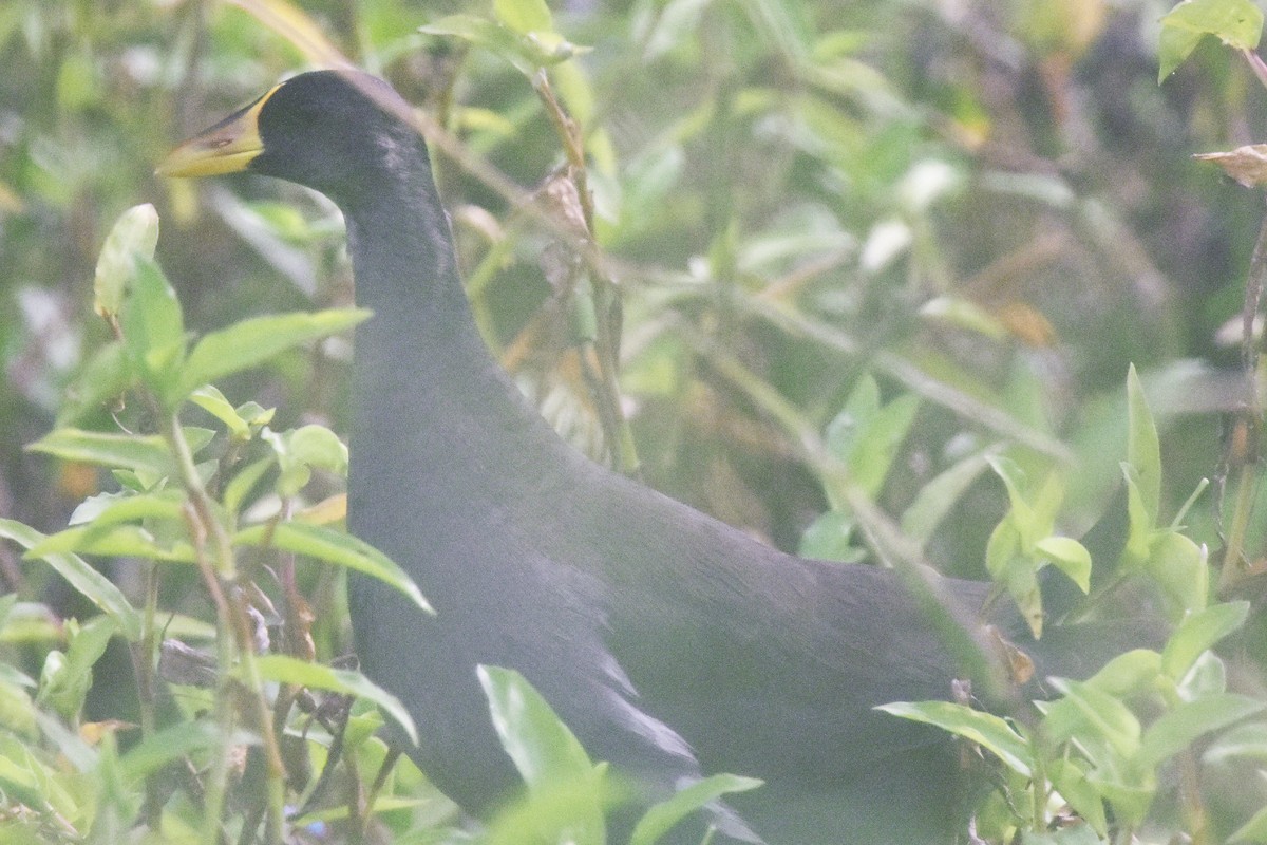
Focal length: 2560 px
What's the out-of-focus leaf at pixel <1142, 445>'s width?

The real-world width of the out-of-focus leaf at pixel <1142, 445> is close to 0.7 cm.

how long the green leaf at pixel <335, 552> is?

At its longest, the green leaf at pixel <335, 552> measures roughly 3.6 cm.

